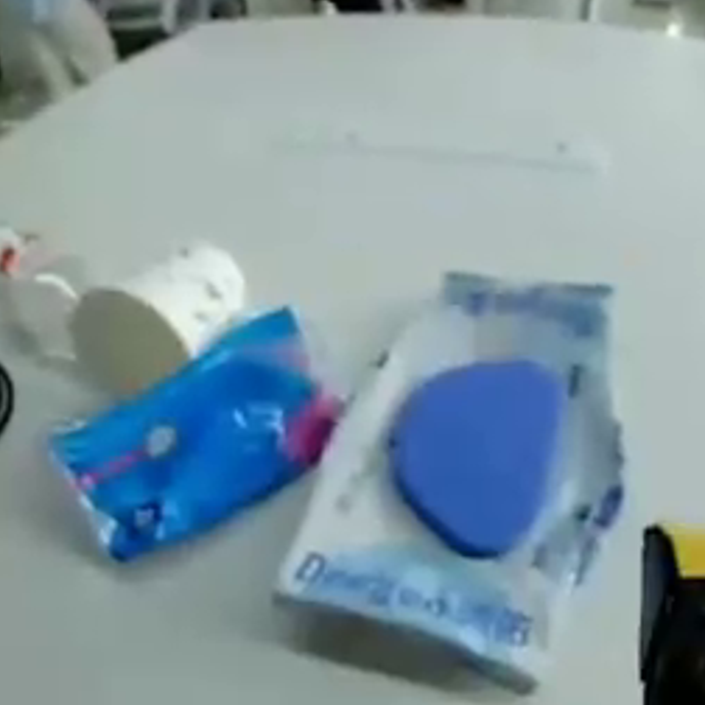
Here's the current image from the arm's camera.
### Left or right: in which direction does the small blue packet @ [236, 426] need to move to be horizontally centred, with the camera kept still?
Right

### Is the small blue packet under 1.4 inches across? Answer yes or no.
No

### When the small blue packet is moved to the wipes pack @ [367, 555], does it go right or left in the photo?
Right

